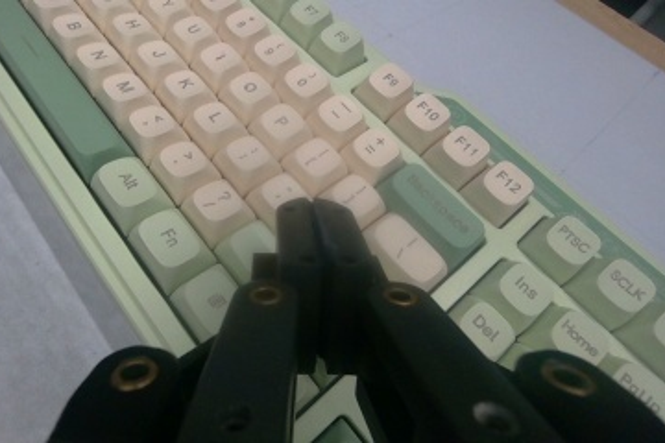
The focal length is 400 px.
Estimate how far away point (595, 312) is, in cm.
12.5
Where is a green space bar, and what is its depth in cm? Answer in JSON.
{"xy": [93, 143], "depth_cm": 12.9}
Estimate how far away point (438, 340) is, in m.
0.060
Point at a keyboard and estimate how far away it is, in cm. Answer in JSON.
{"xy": [193, 111], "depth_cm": 14.2}
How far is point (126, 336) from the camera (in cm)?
12.8
